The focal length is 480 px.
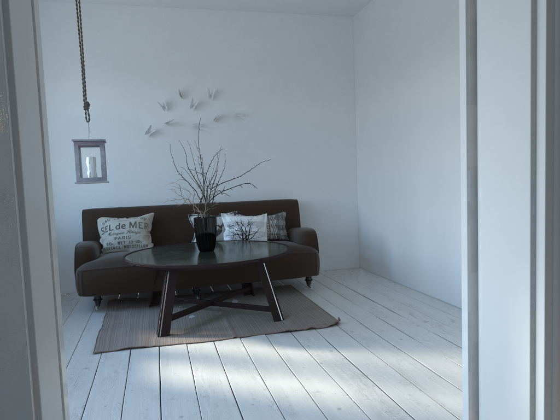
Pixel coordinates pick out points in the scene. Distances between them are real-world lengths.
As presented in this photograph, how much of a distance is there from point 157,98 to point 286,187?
1.63 meters

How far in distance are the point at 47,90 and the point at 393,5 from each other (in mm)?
3361

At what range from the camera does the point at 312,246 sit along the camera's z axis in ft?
15.0

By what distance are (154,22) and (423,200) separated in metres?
3.15

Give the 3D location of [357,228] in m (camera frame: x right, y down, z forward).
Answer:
(0.89, 0.11, 5.55)

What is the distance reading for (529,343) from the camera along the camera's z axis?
1390 mm

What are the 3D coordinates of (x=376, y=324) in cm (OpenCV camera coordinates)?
(68, 75, 342)

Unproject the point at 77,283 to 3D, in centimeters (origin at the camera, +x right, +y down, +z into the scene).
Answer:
(-166, 53, 398)

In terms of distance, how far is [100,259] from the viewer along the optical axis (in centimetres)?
405

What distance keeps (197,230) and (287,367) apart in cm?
147

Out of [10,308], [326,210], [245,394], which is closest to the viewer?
[10,308]

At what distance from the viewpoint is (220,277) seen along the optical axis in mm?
4188

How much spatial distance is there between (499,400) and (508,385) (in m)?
0.08

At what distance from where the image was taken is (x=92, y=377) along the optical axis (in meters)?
2.66

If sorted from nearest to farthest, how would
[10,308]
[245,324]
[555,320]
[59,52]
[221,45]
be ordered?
1. [10,308]
2. [555,320]
3. [245,324]
4. [59,52]
5. [221,45]

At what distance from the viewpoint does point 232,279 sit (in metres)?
4.22

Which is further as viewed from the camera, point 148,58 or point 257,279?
point 148,58

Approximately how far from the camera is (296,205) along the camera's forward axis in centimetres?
511

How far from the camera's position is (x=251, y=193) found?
5.21 meters

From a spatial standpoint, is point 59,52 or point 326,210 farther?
point 326,210

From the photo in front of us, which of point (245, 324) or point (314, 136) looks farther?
point (314, 136)

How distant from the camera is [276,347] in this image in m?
3.02

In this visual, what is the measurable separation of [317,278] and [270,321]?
1583 millimetres
